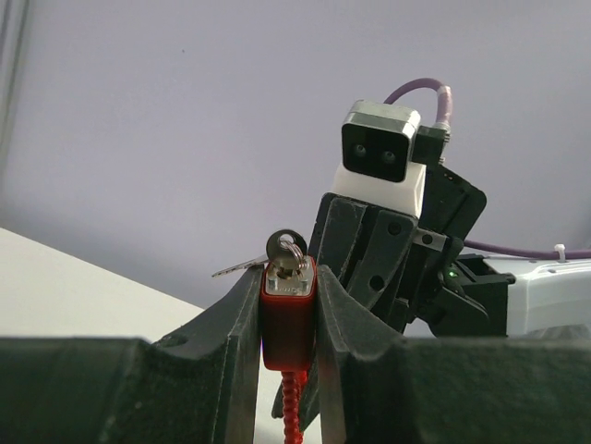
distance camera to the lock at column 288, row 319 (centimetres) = 11.6
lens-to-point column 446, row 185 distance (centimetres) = 27.0
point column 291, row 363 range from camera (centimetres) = 12.3
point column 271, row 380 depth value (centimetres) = 52.9
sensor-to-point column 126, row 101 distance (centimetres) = 58.1
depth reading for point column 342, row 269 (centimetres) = 20.2
